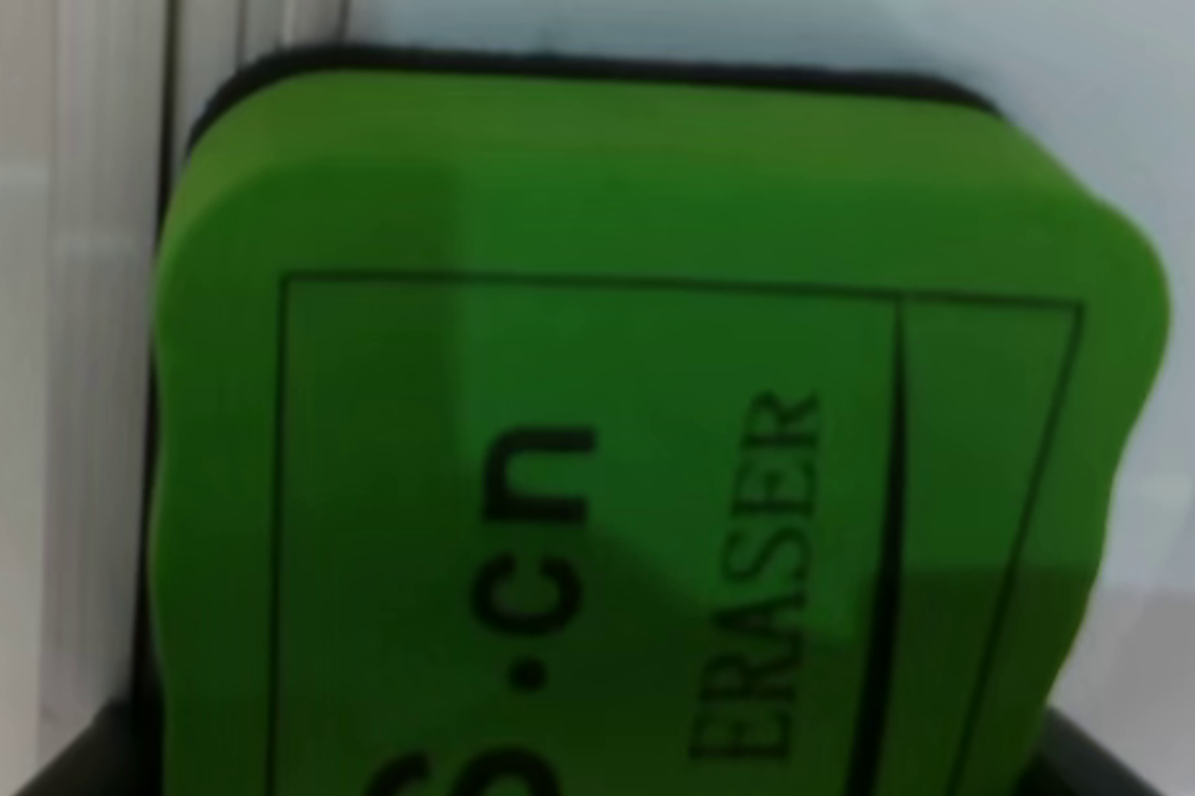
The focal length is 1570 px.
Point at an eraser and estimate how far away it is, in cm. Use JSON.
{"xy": [655, 523], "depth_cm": 9.0}
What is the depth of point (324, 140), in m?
0.081
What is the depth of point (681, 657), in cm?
9.4
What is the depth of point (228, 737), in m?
0.093
